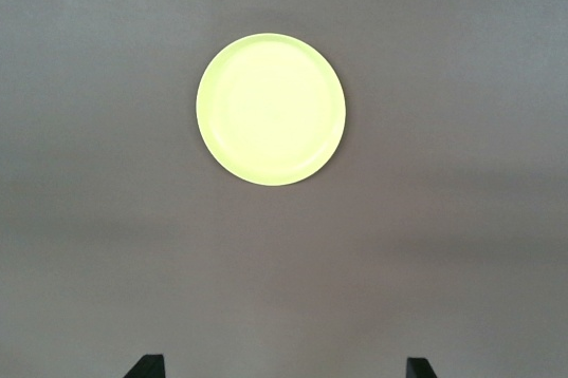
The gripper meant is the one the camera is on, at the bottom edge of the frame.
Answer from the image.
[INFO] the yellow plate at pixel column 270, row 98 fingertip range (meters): 0.412
